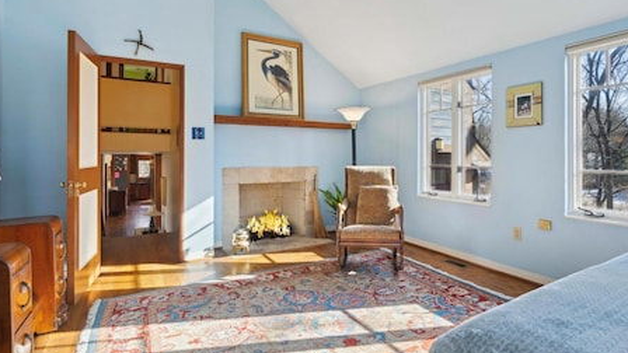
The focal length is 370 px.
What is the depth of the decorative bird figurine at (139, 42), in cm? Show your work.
Opposite edges: (137, 29), (153, 51)
Physical span ≈ 26.8 cm
Span in the image = √((153 - 137)² + (51 - 29)²) = 27 px
Distance from the camera = focal length × physical span / span in the image = 370 × 26.8 / 27 = 367.3 cm
